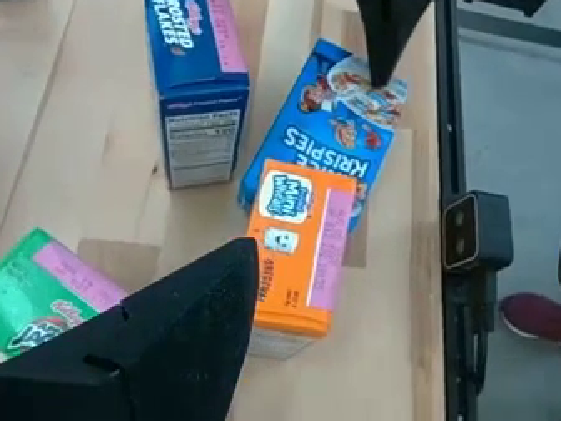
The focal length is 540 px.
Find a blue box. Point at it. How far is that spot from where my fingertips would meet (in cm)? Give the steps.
Where the fingertips would meet: at (409, 262), depth ≈ 11.0 cm
Blue box: at (338, 119), depth ≈ 37.1 cm
Ahead = object depth − fingertip depth = 37.1 − 11.0 = 26.1 cm
Right of the fingertips ≈ -2.5 cm
Down from the fingertips ≈ -5.2 cm
Distance = √(ahead² + right² + down²) = √(26.1² + (-2.5)² + (-5.2)²) = 26.7 cm
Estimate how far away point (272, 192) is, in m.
0.252
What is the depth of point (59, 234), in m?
0.325
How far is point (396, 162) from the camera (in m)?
0.408
